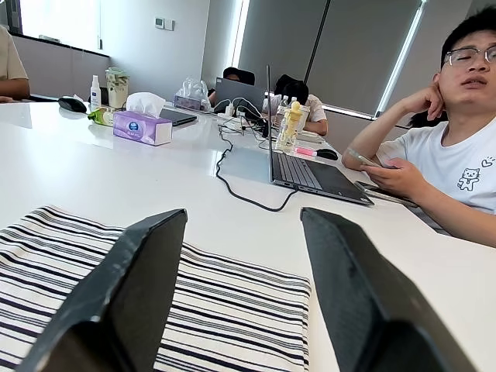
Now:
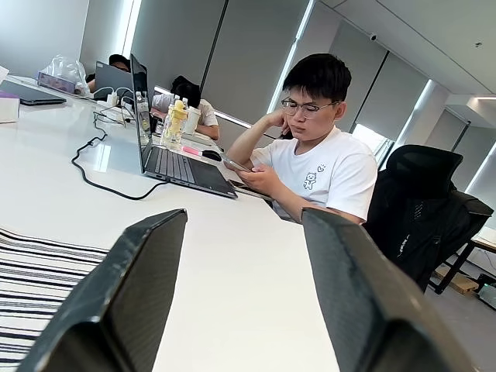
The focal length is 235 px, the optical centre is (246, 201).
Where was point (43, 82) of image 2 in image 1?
[178, 104]
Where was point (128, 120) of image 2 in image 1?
[244, 128]
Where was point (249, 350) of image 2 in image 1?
out of view
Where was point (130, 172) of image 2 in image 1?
[262, 181]
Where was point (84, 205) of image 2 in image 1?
[236, 220]
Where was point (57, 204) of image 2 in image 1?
[217, 219]
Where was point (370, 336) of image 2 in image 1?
on the gripper
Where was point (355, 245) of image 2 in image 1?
on the gripper
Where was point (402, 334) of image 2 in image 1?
on the gripper
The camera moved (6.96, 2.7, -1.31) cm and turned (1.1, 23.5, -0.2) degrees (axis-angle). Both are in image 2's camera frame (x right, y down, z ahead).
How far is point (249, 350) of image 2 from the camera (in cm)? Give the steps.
Same point in image 1: out of view, so can't triangulate
Depth by eye ≈ 21.4 cm
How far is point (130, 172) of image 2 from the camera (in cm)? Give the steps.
Same point in image 1: (262, 181)
Lens distortion: small
Corrected for the turn = (262, 181) rotated by (-1.1, -23.5, 0.2) degrees = (162, 184)
Parallax in x = 162 − 130 = 32 px
Pixels from centre = 162 − 246 = -84 px
Depth = (focal length × move right − pixels from centre × move ahead) / parallax = (235 × 6.96 − (-84) × (-1.31)) / 32 = (1635.6 − 110.04) / 32 = 1525.56 / 32 = 47.7 cm
